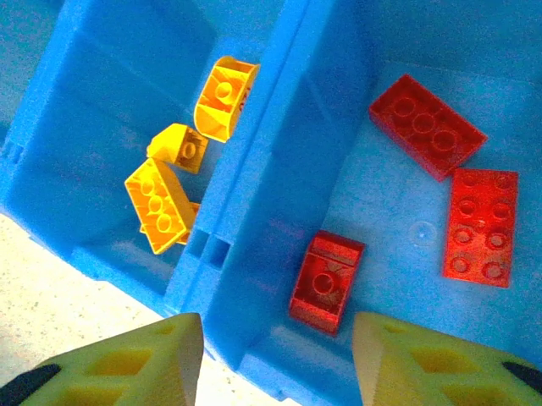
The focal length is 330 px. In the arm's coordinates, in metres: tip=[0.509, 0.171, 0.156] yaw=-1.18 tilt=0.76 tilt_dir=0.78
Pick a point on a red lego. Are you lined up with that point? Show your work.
Red lego: pixel (432, 133)
Where the gripper would land if it went straight down: (341, 304)
Error right in the image ≈ 0.061 m
Error up in the image ≈ 0.100 m
Image right, in the arm's axes = (cos(yaw), sin(yaw)) = (cos(-1.18), sin(-1.18)) = (0.381, -0.925)
Image up, in the arm's axes = (-sin(yaw), cos(yaw)) = (0.925, 0.381)
Move = error right × image right + error up × image up = 0.061 × (0.381, -0.925) + 0.100 × (0.925, 0.381) = (0.116, -0.018) m
Goal = tip + move = (0.509, 0.171) + (0.116, -0.018) = (0.625, 0.153) m
Length of the move = √(0.116² + (-0.018)²) = 0.117 m
Lined up (within 0.02 m)? 0.117 ≥ 0.02, so no
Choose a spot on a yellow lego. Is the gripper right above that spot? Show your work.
Yellow lego: pixel (223, 97)
Where the gripper would land if it went straight down: (341, 304)
Error right in the image ≈ -0.074 m
Error up in the image ≈ 0.144 m
Image right, in the arm's axes = (cos(yaw), sin(yaw)) = (cos(-1.18), sin(-1.18)) = (0.381, -0.925)
Image up, in the arm's axes = (-sin(yaw), cos(yaw)) = (0.925, 0.381)
Move = error right × image right + error up × image up = -0.074 × (0.381, -0.925) + 0.144 × (0.925, 0.381) = (0.105, 0.123) m
Goal = tip + move = (0.509, 0.171) + (0.105, 0.123) = (0.614, 0.294) m
Length of the move = √(0.105² + 0.123²) = 0.162 m
Lined up (within 0.02 m)? 0.162 ≥ 0.02, so no
